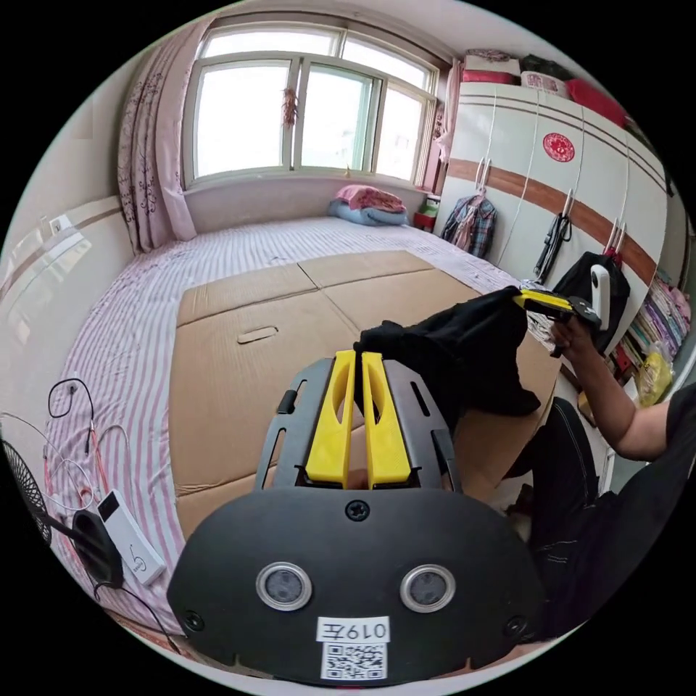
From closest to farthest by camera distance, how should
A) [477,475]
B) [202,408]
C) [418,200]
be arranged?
1. [477,475]
2. [202,408]
3. [418,200]

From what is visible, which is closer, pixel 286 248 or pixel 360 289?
pixel 360 289

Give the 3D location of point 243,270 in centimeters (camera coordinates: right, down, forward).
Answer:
(-59.8, -45.2, 99.0)

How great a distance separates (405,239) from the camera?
1692mm

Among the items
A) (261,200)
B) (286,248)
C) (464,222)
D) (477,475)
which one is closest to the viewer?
(477,475)

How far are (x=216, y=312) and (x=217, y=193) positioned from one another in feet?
6.026

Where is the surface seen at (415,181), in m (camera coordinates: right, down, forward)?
(1.126, -2.977, 2.716)

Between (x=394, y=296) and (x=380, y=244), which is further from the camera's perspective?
(x=380, y=244)

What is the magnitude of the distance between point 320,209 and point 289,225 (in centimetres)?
66.2

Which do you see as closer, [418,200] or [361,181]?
[361,181]

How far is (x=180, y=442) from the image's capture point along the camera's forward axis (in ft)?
1.113

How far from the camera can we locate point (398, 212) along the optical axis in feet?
6.623

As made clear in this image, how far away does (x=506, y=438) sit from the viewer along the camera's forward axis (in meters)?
0.426

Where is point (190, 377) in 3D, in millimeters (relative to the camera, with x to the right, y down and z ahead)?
(-458, 72, 468)

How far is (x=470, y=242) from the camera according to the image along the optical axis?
84.59 inches

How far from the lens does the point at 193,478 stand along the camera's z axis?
0.956 feet

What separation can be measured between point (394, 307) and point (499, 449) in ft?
2.048

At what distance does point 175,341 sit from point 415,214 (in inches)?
140.86

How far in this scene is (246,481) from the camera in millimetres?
316

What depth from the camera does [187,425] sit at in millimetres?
373

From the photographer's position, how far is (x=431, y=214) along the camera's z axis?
2.671m

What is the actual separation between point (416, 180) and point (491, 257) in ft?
6.434

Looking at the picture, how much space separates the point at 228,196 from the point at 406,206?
2.518 m
